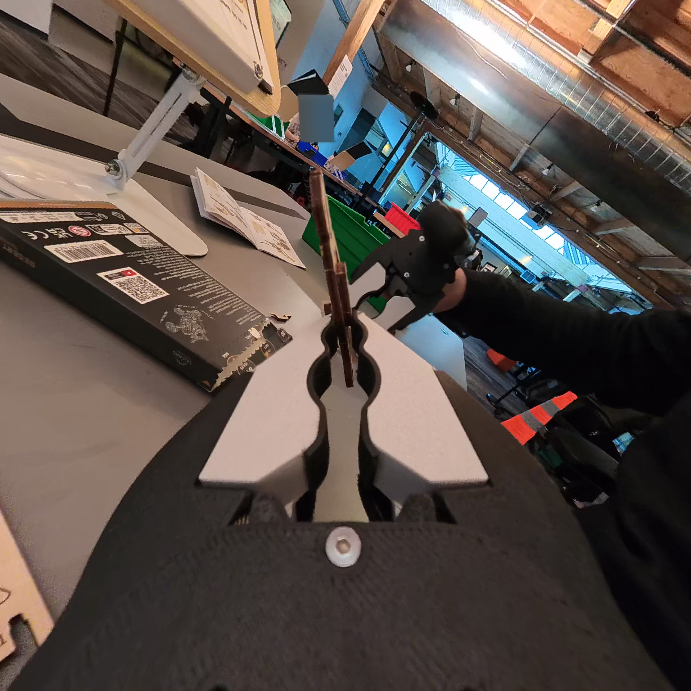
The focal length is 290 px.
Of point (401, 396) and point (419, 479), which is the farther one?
point (401, 396)

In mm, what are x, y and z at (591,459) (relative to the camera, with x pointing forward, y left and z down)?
(338, -286, 132)

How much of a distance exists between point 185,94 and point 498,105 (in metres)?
4.75

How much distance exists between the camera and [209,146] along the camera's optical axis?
212.0 cm

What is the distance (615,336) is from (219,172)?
0.77m

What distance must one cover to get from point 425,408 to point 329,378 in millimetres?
41

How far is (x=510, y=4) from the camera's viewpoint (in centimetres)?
314.3

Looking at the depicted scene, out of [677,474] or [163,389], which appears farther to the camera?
[677,474]

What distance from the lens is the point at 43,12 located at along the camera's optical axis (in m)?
2.91

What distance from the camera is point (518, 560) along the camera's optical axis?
48 millimetres

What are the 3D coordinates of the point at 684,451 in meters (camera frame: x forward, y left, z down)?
(0.236, -0.276, 0.086)

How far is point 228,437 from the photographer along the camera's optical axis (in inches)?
2.87

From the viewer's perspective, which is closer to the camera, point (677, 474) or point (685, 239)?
point (677, 474)

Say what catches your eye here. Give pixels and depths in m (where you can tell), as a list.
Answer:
- instruction booklet (243,220)
- cut-out wooden sheet (18,583): 0.094 m
- black box (131,284): 0.186 m
- green bin (347,239): 0.577 m

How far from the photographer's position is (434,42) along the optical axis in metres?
3.62

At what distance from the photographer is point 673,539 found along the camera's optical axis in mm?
208

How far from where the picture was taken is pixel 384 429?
75 millimetres

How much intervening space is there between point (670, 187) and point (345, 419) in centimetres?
498.3
